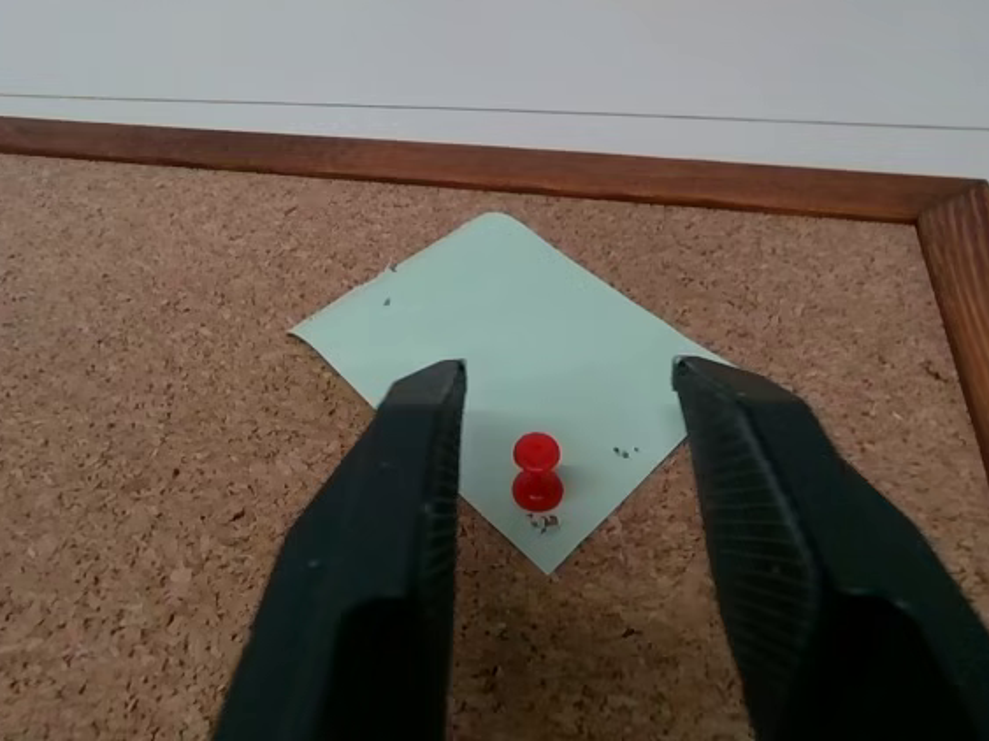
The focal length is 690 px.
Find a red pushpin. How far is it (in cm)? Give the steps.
Location: (538, 490)
Opposite edges: (538, 432), (538, 511)
Apparent size = 511 - 432 = 79 px
Real size ≈ 1.3 cm
Distance from the camera = focal length * real size / apparent size = 690 * 1.3 / 79 = 11.4 cm
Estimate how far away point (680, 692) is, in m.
0.086
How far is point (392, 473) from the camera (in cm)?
7.1
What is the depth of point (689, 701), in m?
0.085
